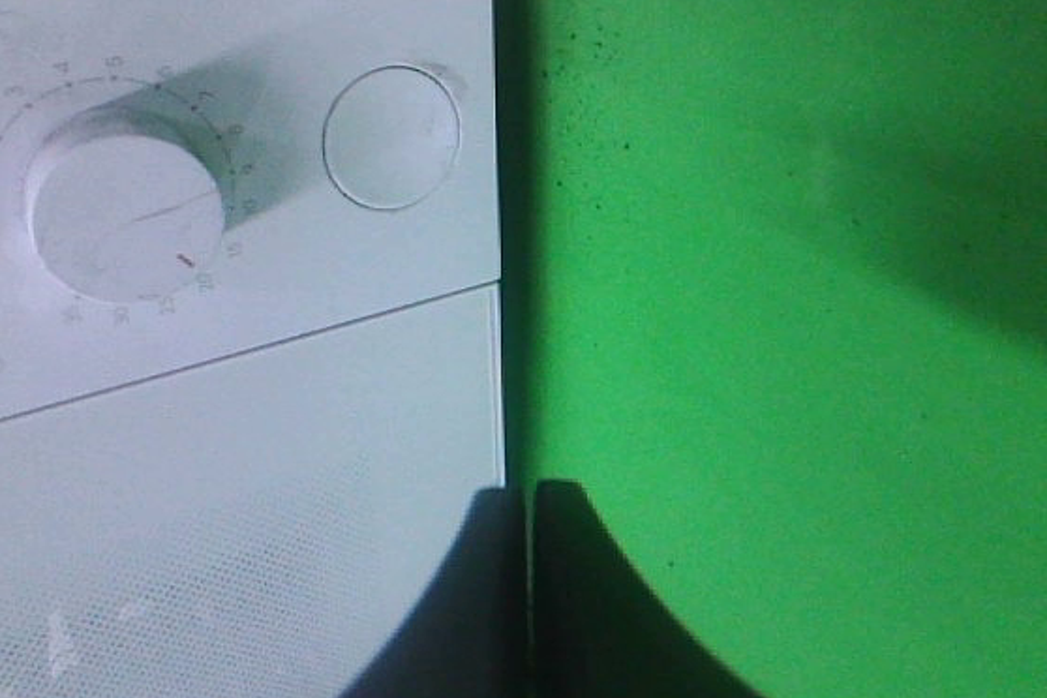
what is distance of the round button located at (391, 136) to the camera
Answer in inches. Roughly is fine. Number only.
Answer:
9
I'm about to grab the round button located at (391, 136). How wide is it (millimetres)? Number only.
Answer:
33
